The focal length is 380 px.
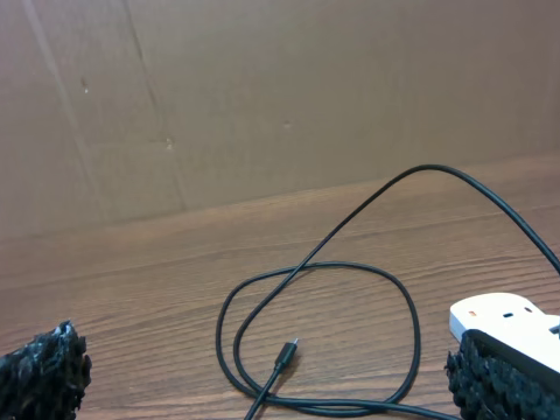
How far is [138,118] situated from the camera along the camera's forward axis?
23.19 inches

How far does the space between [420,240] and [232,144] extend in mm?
322

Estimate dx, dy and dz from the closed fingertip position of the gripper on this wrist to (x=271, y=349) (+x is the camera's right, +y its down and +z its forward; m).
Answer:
(-0.007, 0.090, 0.244)

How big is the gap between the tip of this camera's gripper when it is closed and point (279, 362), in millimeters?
231

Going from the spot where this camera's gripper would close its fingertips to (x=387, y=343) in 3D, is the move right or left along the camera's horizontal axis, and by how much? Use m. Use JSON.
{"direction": "right", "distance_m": 0.093}

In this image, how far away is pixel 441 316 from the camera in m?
0.339

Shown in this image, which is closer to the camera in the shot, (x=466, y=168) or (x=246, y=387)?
(x=246, y=387)

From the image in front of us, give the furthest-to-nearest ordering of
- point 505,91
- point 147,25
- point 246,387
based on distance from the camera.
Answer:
point 505,91 > point 147,25 > point 246,387

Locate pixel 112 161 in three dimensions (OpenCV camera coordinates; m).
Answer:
(-0.275, -0.080, 0.617)

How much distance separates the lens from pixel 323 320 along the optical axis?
36.1cm

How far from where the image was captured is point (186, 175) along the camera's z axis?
0.628 m

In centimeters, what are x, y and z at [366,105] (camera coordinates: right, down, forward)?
(13.4, -16.2, 58.5)

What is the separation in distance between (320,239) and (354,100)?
0.768 ft

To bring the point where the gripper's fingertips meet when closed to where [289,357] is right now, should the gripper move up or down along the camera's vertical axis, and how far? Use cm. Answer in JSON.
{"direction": "down", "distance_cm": 8.6}

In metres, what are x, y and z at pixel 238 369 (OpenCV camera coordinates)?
(-0.035, 0.135, 0.322)

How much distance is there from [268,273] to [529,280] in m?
0.263

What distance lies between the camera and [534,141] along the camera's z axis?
61.5cm

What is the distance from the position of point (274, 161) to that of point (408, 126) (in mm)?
220

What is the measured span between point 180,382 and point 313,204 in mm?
335

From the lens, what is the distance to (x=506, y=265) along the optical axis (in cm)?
38.5

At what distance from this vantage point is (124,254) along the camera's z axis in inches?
21.54

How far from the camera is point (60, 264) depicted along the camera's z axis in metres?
0.557

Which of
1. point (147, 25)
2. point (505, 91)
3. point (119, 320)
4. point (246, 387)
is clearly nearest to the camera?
point (246, 387)

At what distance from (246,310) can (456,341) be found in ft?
0.647

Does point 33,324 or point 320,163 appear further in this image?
point 320,163

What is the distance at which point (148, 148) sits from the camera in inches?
23.96

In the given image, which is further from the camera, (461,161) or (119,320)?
(461,161)
